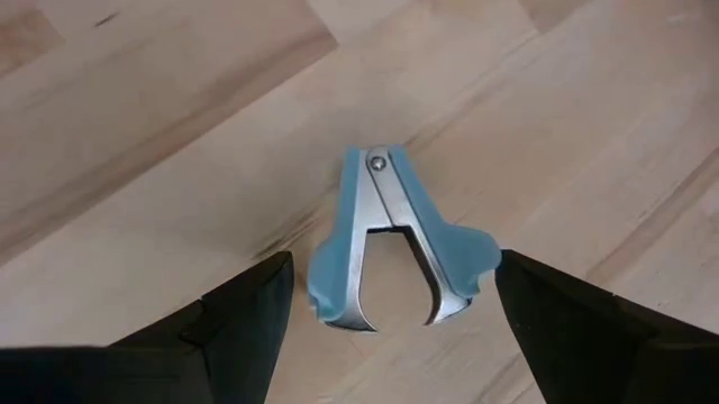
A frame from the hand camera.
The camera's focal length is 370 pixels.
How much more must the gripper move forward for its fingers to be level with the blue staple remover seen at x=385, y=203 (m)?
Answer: 0.006 m.
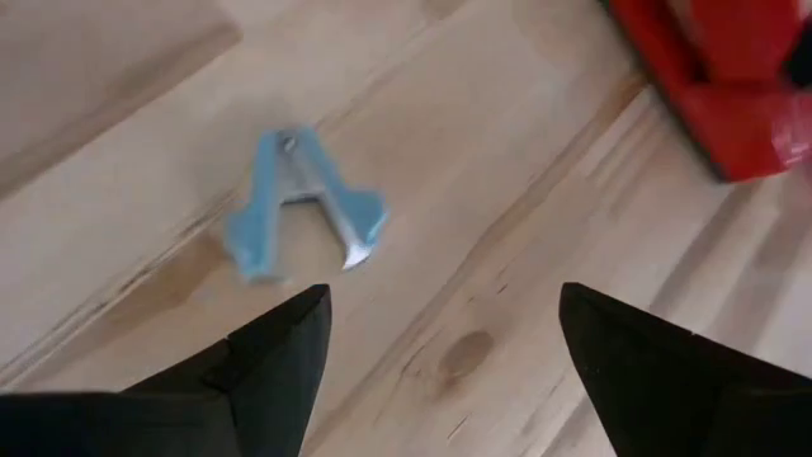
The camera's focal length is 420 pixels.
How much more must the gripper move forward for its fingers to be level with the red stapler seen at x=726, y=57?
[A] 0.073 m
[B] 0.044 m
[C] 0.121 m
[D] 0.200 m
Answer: C
